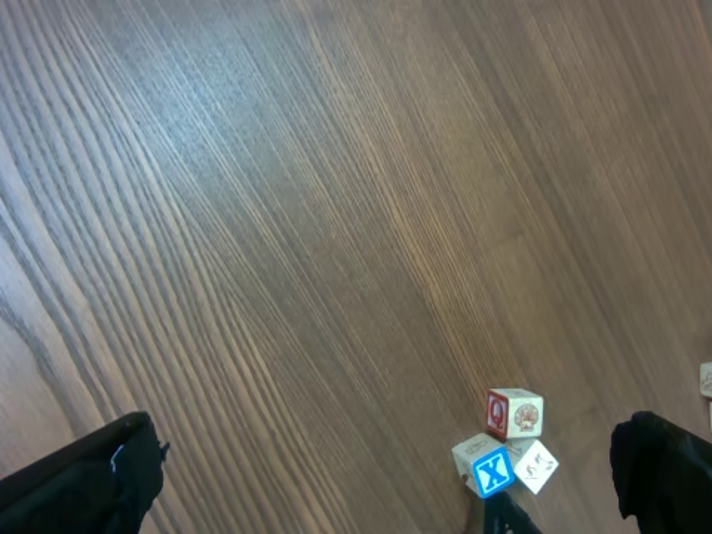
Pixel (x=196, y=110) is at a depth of 31cm.
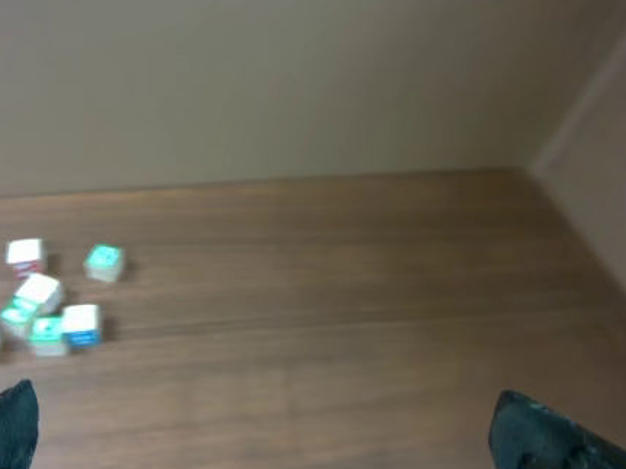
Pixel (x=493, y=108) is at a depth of 69cm.
